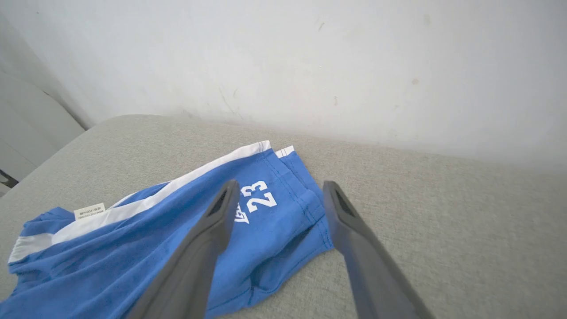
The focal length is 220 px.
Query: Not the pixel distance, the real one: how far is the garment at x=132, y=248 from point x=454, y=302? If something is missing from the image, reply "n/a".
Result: The estimated distance from point x=454, y=302 to the garment at x=132, y=248 is 10.7 inches.
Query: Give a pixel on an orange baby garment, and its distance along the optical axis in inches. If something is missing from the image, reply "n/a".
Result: n/a
